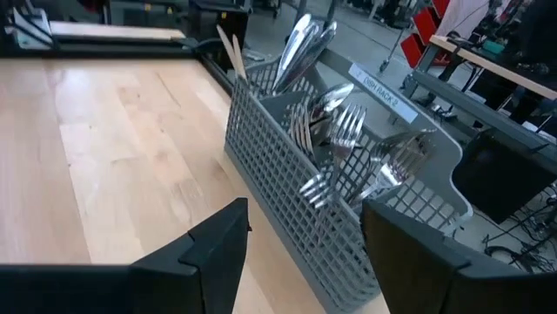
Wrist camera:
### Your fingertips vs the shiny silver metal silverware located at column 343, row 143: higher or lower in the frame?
Lower.

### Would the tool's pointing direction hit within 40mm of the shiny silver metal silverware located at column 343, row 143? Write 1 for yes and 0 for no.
0

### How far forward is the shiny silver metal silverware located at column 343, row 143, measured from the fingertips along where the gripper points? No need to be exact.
About 21cm.

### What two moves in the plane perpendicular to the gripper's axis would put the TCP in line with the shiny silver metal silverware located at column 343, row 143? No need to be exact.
6cm to the right and 4cm down.

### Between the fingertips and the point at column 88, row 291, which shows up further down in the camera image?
The point at column 88, row 291.

